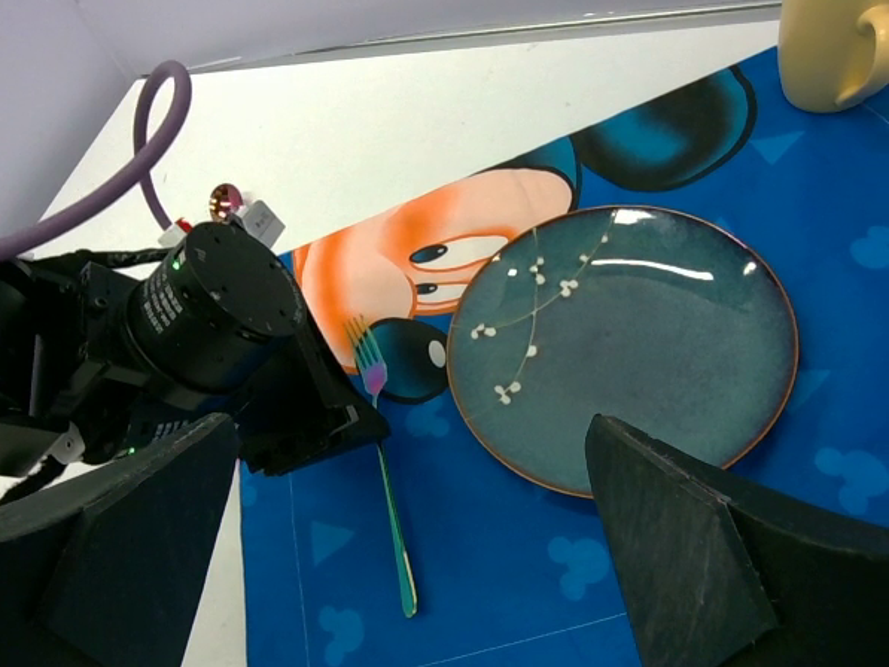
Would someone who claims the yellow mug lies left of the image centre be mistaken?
yes
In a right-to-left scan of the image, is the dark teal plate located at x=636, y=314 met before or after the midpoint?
before
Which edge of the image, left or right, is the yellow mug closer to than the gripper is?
right
